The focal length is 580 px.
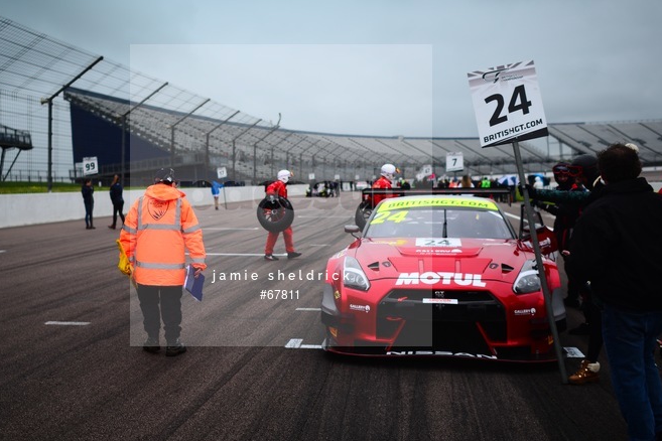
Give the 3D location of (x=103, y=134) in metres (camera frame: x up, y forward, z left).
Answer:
(3.79, 24.68, 10.03)

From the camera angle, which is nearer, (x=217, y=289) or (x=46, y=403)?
(x=46, y=403)

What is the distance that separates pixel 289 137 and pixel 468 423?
46.7 metres

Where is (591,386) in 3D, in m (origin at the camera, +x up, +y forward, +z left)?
(-1.10, 4.09, -1.73)

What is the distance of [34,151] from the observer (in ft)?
53.0

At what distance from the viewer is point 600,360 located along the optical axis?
4716 mm

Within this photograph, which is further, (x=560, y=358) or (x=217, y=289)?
(x=217, y=289)

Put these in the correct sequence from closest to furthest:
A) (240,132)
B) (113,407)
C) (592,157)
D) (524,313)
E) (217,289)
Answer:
(113,407) < (524,313) < (592,157) < (217,289) < (240,132)

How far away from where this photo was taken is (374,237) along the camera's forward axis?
18.6ft

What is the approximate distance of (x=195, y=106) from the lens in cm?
2244

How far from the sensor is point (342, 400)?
147 inches

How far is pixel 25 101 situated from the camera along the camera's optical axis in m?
15.5

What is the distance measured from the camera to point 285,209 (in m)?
10.2

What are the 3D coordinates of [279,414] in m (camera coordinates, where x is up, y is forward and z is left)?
(-1.15, 3.49, 0.31)

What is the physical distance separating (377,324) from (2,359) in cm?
300

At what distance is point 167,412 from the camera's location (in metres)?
3.50

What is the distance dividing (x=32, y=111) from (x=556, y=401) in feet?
53.3

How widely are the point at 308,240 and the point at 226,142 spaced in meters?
24.1

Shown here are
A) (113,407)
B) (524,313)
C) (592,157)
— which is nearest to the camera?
(113,407)

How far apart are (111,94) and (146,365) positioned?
48.0ft

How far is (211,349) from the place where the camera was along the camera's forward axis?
4838 mm

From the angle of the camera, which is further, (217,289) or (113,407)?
(217,289)

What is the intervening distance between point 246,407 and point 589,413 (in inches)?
80.3
